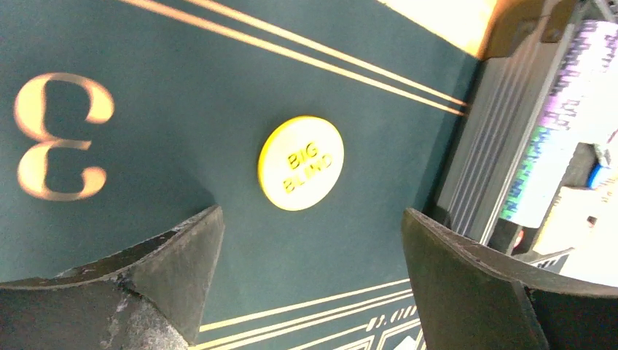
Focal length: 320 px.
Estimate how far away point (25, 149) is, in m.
0.102
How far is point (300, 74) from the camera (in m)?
0.149
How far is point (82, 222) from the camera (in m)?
0.119
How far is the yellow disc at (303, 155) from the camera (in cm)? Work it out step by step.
True span ≈ 5.1 cm
Edges: (278, 206), (322, 118)
Span in pixels = √((322 − 278)² + (206 − 118)²) = 98 px
Distance from the camera = focal length × true span / span in pixels = 320 × 5.1 / 98 = 16.7 cm
